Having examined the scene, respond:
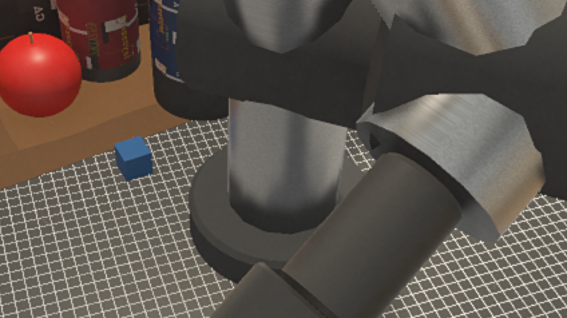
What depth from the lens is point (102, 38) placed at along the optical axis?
74.0 centimetres

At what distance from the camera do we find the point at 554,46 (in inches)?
13.32

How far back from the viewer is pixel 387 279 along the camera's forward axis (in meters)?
0.355

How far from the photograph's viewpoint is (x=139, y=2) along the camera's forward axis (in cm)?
82.1

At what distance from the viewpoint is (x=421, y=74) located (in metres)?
0.351

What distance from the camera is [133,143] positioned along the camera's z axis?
683 millimetres

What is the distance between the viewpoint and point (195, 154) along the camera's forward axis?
2.331 ft

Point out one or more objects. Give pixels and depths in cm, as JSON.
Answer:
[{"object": "cube", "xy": [134, 158], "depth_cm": 67.0}]
